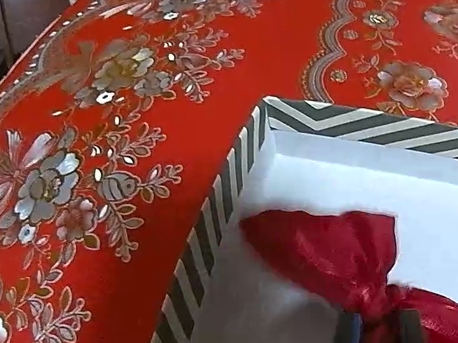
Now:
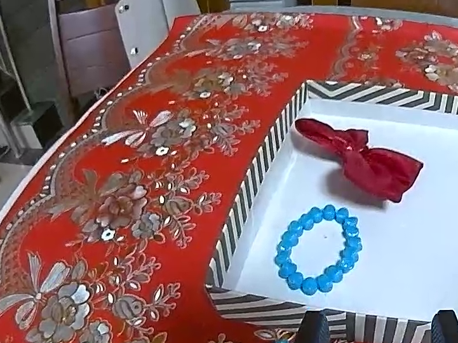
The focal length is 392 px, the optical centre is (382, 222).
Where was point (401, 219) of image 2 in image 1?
out of view
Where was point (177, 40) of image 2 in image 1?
out of view
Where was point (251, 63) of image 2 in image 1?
[187, 30]
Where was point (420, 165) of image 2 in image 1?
out of view
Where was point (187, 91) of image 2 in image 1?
[82, 88]
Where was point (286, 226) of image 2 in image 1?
out of view
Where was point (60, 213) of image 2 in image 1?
out of view
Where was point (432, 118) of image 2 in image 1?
out of view
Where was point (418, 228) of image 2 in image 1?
out of view
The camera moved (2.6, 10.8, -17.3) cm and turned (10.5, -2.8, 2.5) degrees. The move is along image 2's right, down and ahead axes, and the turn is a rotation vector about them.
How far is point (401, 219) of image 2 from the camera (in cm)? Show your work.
Match in image 1: out of view, so can't triangulate
Depth ≈ 28.0 cm
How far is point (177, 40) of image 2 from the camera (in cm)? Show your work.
Match in image 1: out of view, so can't triangulate
Depth ≈ 51.0 cm
